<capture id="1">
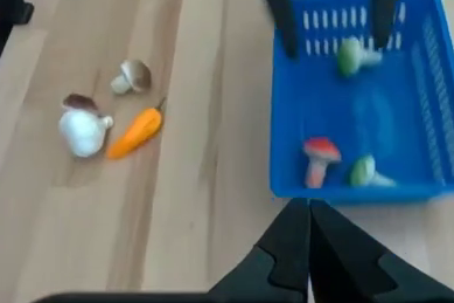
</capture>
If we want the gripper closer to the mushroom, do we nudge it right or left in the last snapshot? right
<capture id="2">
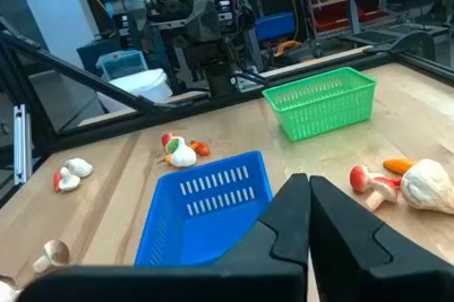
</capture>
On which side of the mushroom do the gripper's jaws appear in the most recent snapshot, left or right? right
